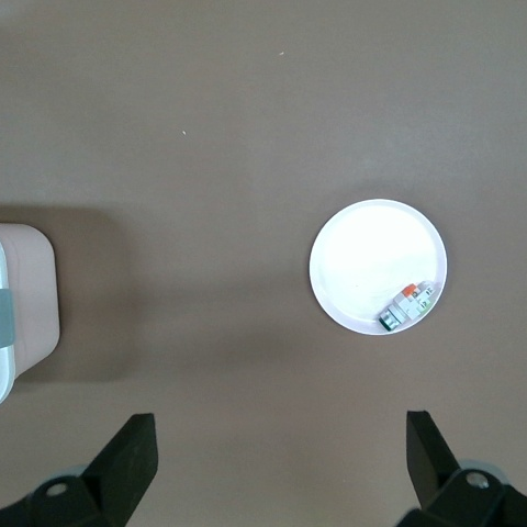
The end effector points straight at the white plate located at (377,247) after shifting 4.2 inches to the right and 1.4 inches up.
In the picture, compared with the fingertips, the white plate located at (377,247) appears higher.
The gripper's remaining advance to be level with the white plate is 16.7 inches.
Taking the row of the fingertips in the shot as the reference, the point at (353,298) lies above it.
